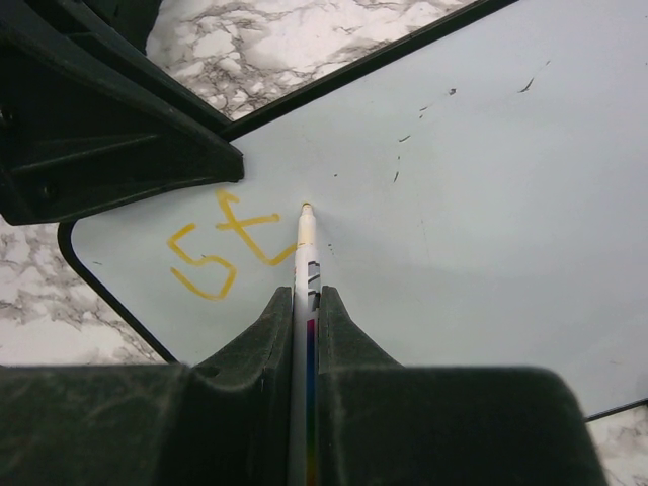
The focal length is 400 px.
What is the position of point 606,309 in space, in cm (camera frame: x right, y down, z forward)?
(17.3, 4.0, 24.2)

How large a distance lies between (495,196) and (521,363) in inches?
5.14

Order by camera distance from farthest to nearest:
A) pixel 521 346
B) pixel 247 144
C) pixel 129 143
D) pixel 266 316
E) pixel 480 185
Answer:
pixel 521 346 > pixel 480 185 > pixel 247 144 > pixel 129 143 > pixel 266 316

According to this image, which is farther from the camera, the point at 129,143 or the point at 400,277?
the point at 400,277

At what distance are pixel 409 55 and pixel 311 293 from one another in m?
0.099

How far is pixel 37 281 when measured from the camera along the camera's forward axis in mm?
490

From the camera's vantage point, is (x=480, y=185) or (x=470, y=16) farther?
(x=480, y=185)

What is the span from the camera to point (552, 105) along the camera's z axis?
16.9 cm

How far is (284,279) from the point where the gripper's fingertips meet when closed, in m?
0.057

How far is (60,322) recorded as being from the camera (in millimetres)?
467

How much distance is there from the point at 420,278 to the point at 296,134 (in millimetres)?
102

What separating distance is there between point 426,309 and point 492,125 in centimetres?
10.5

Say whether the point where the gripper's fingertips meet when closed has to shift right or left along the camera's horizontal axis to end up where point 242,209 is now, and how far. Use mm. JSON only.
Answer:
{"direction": "left", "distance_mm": 32}

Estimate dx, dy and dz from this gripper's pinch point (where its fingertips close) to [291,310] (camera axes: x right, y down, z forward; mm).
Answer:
(-5, 1, -25)

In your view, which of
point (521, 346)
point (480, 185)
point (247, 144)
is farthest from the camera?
point (521, 346)

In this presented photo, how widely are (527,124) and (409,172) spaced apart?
0.180ft

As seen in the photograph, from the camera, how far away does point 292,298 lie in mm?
137

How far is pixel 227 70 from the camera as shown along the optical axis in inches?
19.18

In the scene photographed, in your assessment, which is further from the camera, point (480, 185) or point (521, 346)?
point (521, 346)

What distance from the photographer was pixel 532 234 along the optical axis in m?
0.206

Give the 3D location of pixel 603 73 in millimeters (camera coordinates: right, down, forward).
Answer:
(116, -72, 164)

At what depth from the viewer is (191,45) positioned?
0.513 metres

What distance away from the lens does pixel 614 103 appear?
17.2 cm

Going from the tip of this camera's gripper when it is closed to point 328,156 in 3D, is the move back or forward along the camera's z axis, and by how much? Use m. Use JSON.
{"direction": "forward", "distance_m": 0.023}

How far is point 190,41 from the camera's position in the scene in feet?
1.689

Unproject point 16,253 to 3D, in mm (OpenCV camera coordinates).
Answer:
(-403, 11, 510)

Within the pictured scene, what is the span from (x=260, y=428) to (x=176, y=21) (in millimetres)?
599
